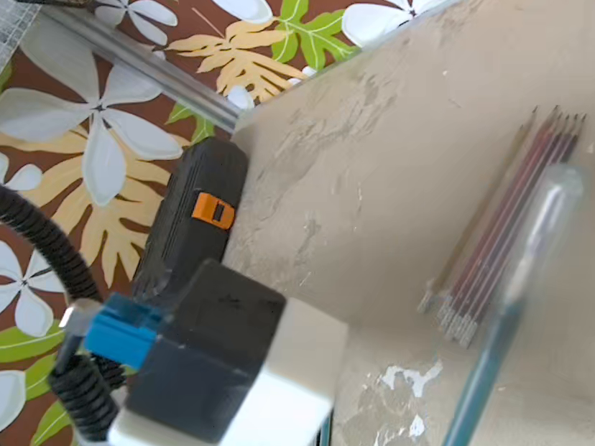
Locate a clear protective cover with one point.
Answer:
[551, 203]

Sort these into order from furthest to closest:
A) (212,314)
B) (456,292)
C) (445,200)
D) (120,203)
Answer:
1. (120,203)
2. (445,200)
3. (456,292)
4. (212,314)

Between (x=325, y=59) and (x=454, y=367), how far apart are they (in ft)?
1.802

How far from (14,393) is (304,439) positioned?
2.582 ft

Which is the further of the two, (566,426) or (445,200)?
(445,200)

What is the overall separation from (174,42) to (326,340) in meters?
0.820

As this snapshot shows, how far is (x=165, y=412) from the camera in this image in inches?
5.25

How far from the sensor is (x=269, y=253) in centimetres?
65.0

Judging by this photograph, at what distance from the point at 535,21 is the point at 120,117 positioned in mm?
718

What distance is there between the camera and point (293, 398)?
12.5 cm

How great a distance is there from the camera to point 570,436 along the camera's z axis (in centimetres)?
25.8

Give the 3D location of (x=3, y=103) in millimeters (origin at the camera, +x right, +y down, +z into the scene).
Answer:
(-403, -164, 835)

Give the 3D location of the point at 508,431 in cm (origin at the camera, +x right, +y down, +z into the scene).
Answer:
(13.6, 12.7, 29.4)

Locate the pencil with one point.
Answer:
(481, 390)

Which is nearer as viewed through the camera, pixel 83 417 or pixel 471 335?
pixel 83 417

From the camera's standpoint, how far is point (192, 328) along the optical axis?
12.7 cm

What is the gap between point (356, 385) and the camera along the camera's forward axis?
16.86 inches

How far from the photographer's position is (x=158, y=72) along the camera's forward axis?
3.066 ft

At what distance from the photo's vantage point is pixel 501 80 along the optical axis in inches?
16.30
